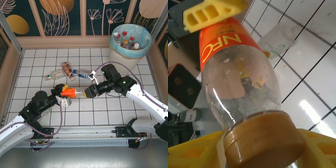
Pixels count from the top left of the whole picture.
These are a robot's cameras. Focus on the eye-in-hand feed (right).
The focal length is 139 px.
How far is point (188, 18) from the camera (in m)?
0.13
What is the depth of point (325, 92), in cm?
30.0
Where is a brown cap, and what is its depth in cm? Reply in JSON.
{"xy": [262, 138], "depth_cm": 6.5}
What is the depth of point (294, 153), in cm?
7.2
